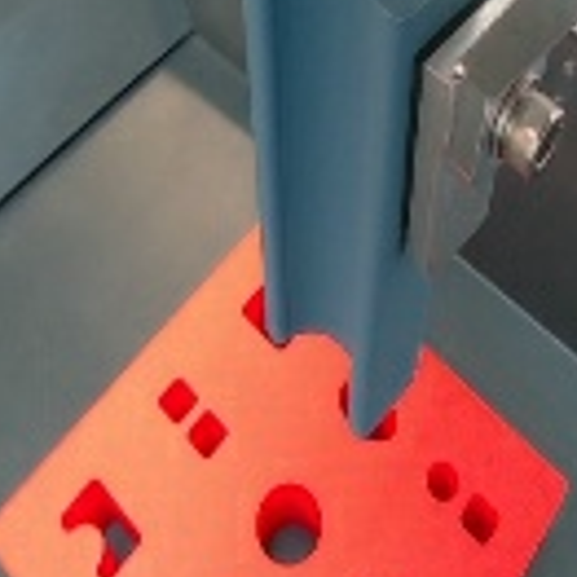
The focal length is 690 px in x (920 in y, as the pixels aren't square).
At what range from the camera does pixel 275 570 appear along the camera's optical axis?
364 mm

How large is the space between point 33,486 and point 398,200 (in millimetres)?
319

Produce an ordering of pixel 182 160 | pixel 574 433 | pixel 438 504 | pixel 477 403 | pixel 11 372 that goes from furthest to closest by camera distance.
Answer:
pixel 182 160
pixel 11 372
pixel 574 433
pixel 477 403
pixel 438 504

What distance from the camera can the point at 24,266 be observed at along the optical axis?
0.514 m

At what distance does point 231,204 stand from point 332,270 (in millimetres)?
378

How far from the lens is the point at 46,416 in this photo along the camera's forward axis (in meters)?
0.462

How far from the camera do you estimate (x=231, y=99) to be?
1.913ft

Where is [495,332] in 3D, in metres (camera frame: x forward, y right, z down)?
(0.479, 0.147, 0.023)

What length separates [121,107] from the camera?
22.88 inches

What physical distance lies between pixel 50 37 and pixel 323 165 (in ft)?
1.549

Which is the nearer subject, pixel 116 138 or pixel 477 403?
pixel 477 403

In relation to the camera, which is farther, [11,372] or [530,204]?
[11,372]

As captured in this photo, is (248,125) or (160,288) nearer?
(160,288)

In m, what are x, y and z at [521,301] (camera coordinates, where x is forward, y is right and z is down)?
(0.484, 0.168, 0.007)

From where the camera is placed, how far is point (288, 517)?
40.6 cm

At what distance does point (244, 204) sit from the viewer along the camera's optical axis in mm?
533

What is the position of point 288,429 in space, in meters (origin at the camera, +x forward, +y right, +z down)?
(0.398, 0.001, 0.061)

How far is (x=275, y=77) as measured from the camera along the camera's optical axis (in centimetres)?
13.7

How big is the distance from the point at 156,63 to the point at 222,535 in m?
0.346

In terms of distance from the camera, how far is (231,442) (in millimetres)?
396

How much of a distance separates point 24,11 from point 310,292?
1.497ft

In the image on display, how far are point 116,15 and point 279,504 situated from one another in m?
0.351

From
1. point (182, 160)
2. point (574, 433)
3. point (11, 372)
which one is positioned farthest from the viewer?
point (182, 160)
